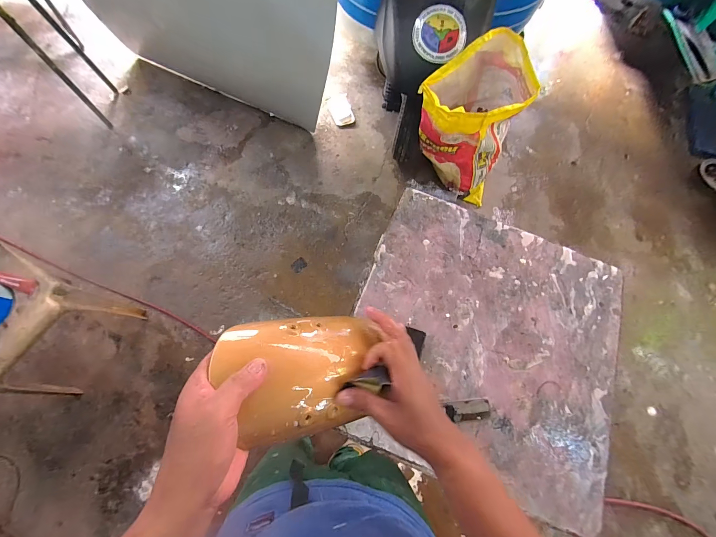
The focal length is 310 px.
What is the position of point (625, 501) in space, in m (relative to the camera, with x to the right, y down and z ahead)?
(1.072, 0.930, 1.231)

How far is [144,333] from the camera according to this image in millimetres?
1285

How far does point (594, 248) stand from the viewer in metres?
1.557

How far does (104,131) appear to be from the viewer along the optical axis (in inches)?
61.42

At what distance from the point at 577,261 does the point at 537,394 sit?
34.6cm

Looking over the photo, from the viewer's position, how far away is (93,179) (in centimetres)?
148.0

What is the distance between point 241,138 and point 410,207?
1.251 m

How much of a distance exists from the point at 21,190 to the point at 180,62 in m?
0.997

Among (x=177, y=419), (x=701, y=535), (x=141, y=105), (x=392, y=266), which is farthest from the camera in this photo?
(x=141, y=105)

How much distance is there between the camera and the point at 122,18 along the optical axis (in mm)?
1583

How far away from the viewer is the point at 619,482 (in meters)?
1.304

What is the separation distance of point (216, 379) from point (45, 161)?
6.425 ft

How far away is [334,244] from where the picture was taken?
1.482 metres

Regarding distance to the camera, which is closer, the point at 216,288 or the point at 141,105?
the point at 216,288

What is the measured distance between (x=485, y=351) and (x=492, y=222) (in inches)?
12.78

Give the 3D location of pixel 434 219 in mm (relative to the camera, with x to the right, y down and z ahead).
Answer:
(197, -125, 786)

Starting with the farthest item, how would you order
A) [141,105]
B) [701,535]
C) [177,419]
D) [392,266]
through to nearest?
[141,105]
[701,535]
[392,266]
[177,419]

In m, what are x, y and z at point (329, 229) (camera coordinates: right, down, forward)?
(-0.137, -0.190, 1.506)

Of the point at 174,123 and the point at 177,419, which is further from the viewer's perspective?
the point at 174,123

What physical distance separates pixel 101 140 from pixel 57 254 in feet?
1.983

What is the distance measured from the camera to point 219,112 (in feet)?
5.539

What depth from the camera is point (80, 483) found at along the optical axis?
44.34 inches
